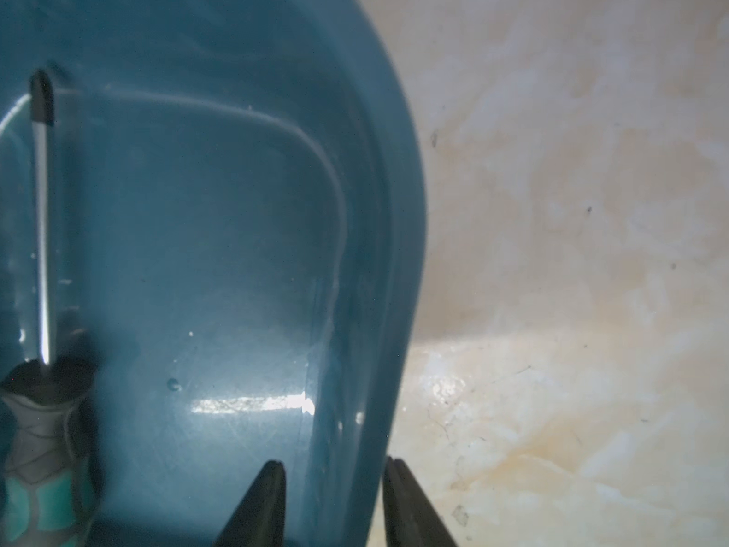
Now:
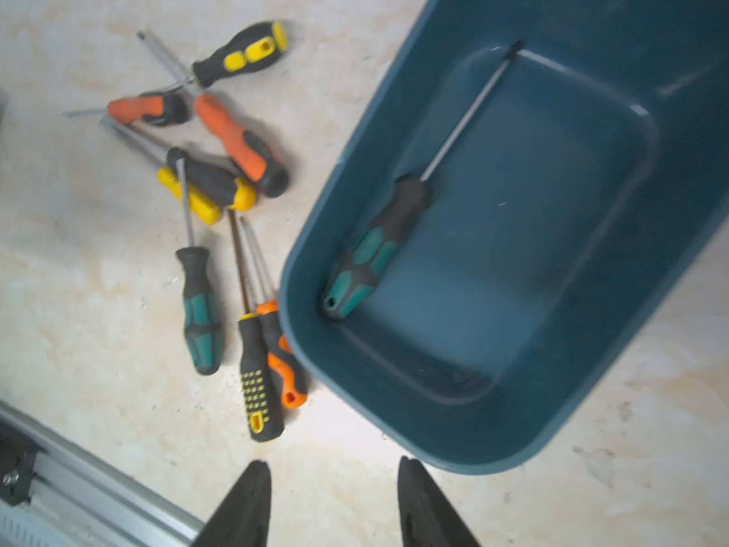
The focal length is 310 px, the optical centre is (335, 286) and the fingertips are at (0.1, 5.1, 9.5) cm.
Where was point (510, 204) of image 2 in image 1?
[212, 327]
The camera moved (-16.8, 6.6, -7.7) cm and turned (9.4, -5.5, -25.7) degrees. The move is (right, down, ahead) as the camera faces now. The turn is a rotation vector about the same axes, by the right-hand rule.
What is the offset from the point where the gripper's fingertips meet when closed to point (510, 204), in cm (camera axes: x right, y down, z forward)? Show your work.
Match in image 1: (212, 327)
Lens distortion: small
Without the rotation = (212, 327) rotated by (-9.4, 5.5, 25.7) degrees = (226, 325)
Disparity in x = 226 - 510 = -284 px
Pixels from centre = 226 - 335 = -109 px
Depth = (focal length * move right - pixels from centre * move ahead) / disparity = (310 * (-16.8) - (-109) * (-7.7)) / (-284) = (-5208 - 839.3) / (-284) = -6047.3 / (-284) = 21.3 cm
Right of the camera ~ 12.1 cm
Down from the camera ~ -5.3 cm
From the fingertips = (right, down, depth) - fingertips = (12.1, -5.3, 21.3) - (0.1, 5.1, 9.5) = (12.0, -10.4, 11.8) cm
Between the fingers? no
